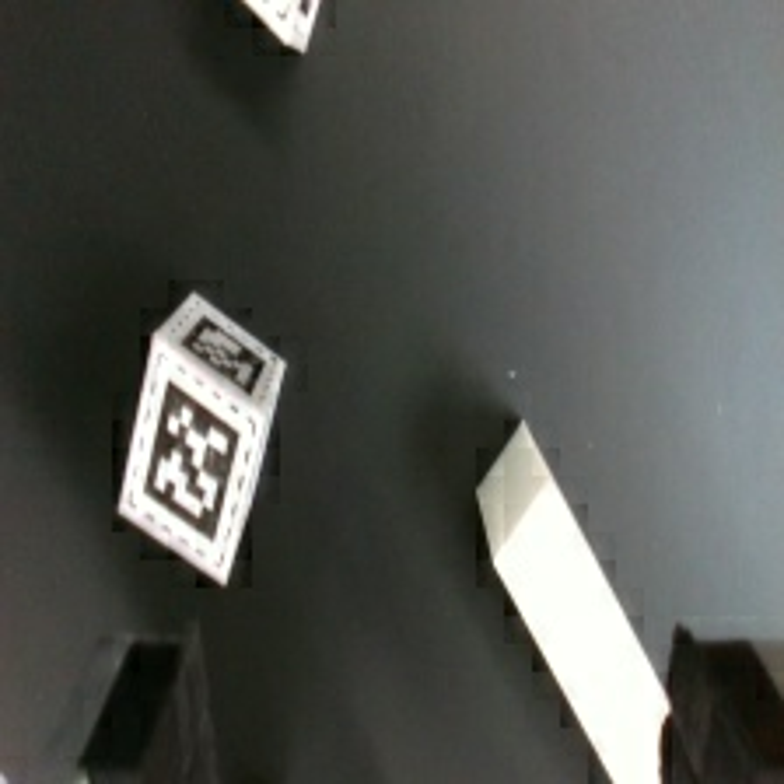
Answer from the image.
(1) Does a 3 inches opening suffice to grasp the white square plastic chair post @ (211, 390) across its width? Write 1 for yes and 0 for no.
Solution: 1
(2) please estimate depth for the white square plastic chair post @ (211, 390)
Solution: 5.7 inches
